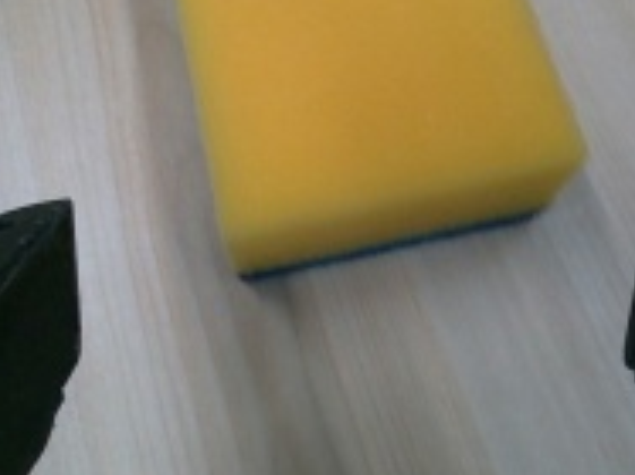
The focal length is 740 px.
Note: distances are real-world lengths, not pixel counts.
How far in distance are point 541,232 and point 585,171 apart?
0.062 feet

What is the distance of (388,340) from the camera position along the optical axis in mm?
161

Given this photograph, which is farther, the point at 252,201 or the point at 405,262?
the point at 405,262

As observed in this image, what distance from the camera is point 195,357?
0.523 ft

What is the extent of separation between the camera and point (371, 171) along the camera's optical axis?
0.443ft

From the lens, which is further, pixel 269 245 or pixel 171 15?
pixel 171 15

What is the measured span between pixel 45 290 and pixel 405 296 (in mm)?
101

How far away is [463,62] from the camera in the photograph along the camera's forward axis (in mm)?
141

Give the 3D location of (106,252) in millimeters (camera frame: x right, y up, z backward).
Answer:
(-48, -3, -166)

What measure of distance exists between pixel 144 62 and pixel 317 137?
0.065m

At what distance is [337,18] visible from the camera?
0.143 m

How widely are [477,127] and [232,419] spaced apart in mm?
77

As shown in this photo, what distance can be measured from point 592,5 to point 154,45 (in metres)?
0.110

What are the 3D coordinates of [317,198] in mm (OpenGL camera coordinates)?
(0, 7, -134)

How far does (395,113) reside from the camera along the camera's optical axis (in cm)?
13.8

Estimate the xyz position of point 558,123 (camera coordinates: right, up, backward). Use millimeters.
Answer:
(45, 21, -139)

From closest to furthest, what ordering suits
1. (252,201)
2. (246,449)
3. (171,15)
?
(252,201) → (246,449) → (171,15)

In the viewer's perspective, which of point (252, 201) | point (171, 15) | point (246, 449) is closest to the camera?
point (252, 201)

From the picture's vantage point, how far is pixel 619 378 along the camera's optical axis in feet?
0.522

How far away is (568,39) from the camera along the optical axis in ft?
0.596

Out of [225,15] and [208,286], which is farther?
[208,286]

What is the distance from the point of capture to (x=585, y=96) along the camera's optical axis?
6.97 inches

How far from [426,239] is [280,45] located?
0.181 feet
